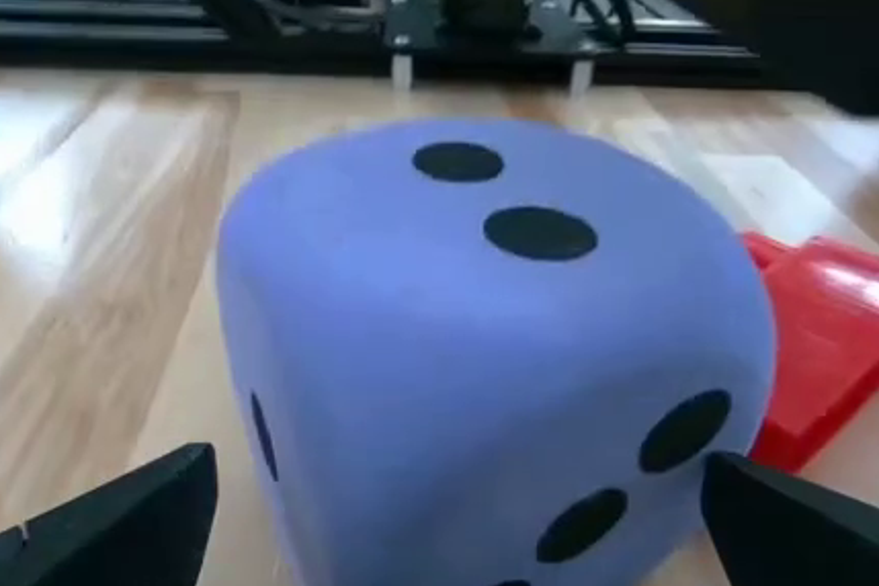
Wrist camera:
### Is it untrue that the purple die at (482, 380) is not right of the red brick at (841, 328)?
No

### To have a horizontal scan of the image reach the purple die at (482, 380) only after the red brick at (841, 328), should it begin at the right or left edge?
Right

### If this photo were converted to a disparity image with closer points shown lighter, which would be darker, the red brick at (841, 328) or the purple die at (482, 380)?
The red brick

